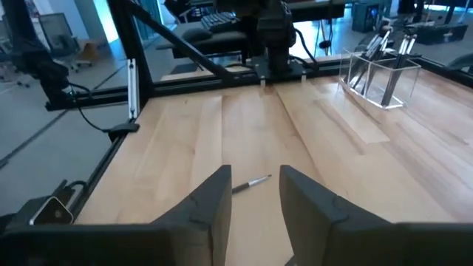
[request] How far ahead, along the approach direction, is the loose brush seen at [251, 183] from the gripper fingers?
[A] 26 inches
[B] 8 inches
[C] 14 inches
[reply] [B]
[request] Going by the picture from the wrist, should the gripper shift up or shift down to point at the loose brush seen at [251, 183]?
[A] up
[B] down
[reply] [B]
